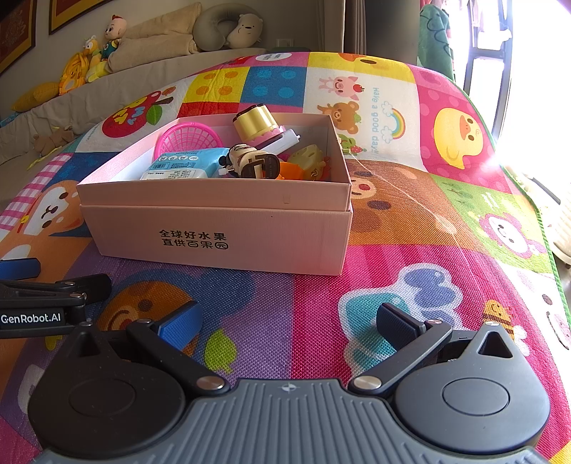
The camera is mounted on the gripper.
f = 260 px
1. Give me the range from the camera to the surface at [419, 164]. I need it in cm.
37.8 cm
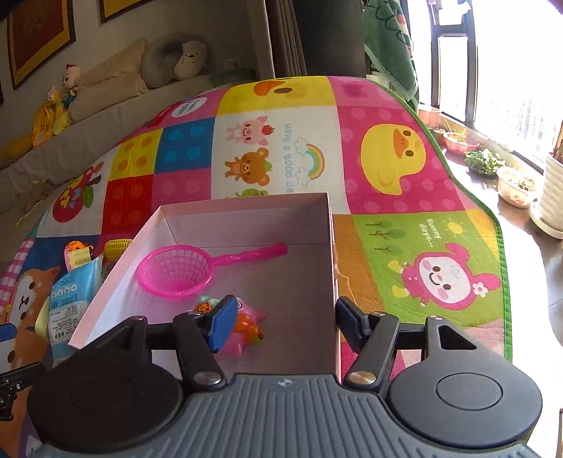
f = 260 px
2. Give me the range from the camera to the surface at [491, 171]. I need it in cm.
143.8 cm
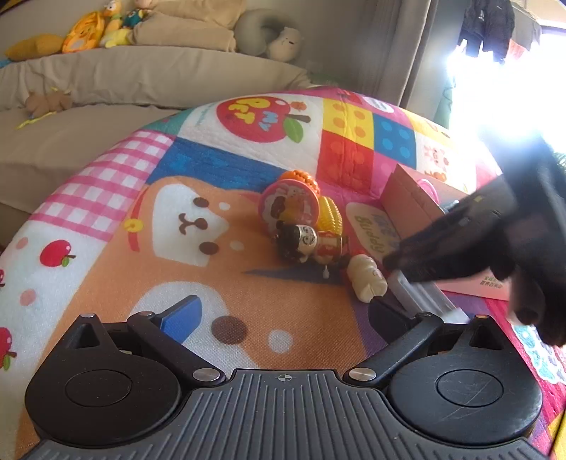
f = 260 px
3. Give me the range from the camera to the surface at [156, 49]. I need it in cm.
80.5 cm
